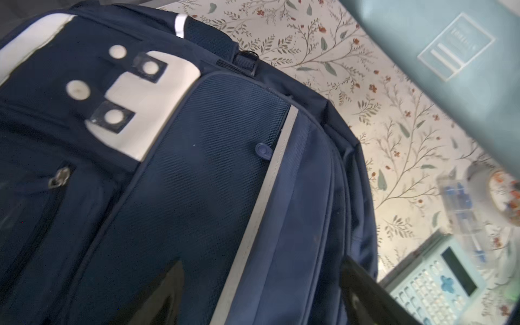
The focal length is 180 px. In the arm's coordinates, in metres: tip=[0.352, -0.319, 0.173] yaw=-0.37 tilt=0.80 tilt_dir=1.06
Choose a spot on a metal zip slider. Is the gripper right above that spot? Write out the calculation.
Metal zip slider: pixel (58, 181)
Where the gripper would land: (249, 255)
Error right in the picture ≈ -0.153 m
Error up in the picture ≈ 0.053 m
Picture right, in the arm's axes = (cos(yaw), sin(yaw)) = (cos(-0.37), sin(-0.37)) = (0.932, -0.362)
Picture up, in the arm's axes = (-sin(yaw), cos(yaw)) = (0.362, 0.932)
Move = error right · picture right + error up · picture up = -0.153 · (0.932, -0.362) + 0.053 · (0.362, 0.932) = (-0.123, 0.105) m
New position = tip + move = (0.352, -0.319) + (-0.123, 0.105) = (0.229, -0.214) m
Distance to move = √((-0.123)² + 0.105²) = 0.162 m
Lined up (within 0.02 m)? 0.162 ≥ 0.02, so no
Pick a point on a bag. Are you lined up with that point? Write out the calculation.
Bag: pixel (174, 157)
Where the gripper would land: (249, 255)
Error right in the picture ≈ -0.066 m
Error up in the picture ≈ 0.074 m
Picture right, in the arm's axes = (cos(yaw), sin(yaw)) = (cos(-0.37), sin(-0.37)) = (0.932, -0.362)
Picture up, in the arm's axes = (-sin(yaw), cos(yaw)) = (0.362, 0.932)
Move = error right · picture right + error up · picture up = -0.066 · (0.932, -0.362) + 0.074 · (0.362, 0.932) = (-0.035, 0.093) m
New position = tip + move = (0.352, -0.319) + (-0.035, 0.093) = (0.317, -0.226) m
Distance to move = √((-0.035)² + 0.093²) = 0.099 m
Lined up (within 0.02 m)? 0.099 ≥ 0.02, so no
